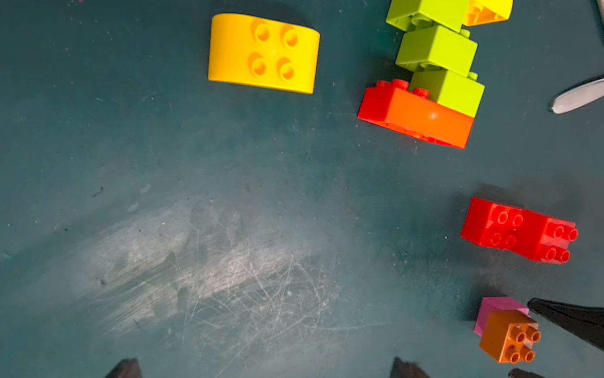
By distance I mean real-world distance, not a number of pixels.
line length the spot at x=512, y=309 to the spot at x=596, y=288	5.6 in.
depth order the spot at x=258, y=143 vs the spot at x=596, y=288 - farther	The spot at x=596, y=288.
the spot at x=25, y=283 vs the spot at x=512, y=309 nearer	The spot at x=25, y=283.
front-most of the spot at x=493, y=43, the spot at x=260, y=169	The spot at x=260, y=169.
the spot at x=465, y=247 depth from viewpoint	11.8 in.
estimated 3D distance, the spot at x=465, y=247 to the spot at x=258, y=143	7.7 in.
